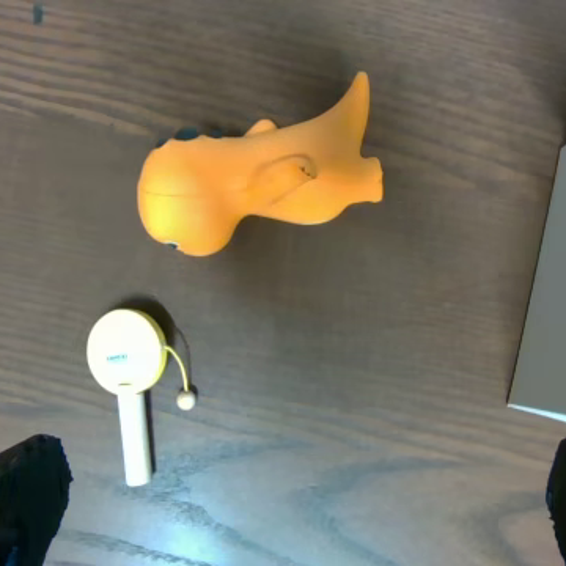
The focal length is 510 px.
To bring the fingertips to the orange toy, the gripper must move 0 cm left, 1 cm up and 19 cm forward.
